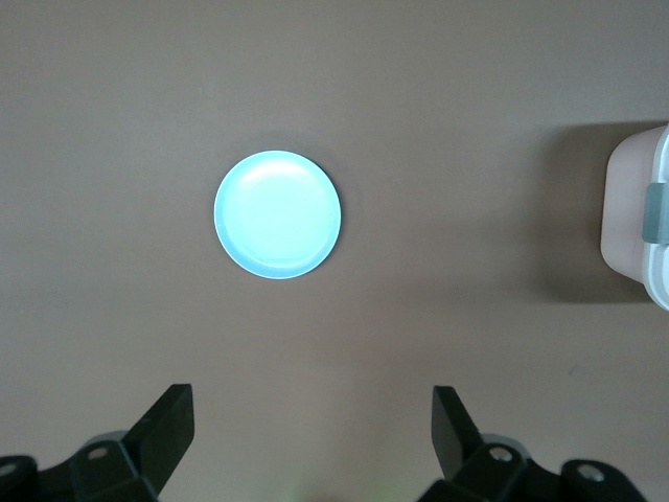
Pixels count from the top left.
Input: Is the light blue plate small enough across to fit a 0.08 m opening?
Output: No.
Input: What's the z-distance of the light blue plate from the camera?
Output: From the viewpoint of this photo, the light blue plate is 0.594 m away.
